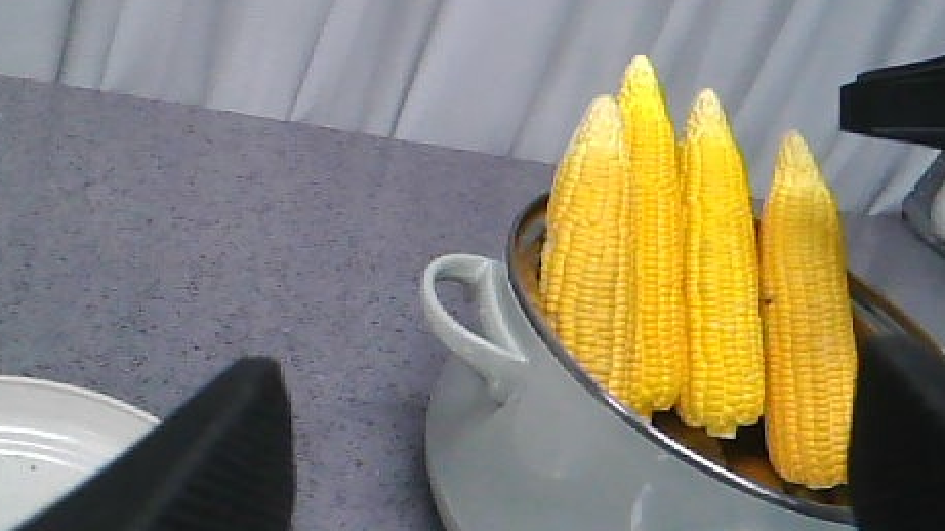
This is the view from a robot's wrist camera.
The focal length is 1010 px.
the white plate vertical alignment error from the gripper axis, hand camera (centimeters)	down by 18.7
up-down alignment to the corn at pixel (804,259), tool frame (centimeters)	down by 16.3
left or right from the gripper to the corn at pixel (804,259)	right
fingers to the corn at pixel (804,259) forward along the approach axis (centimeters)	35.6
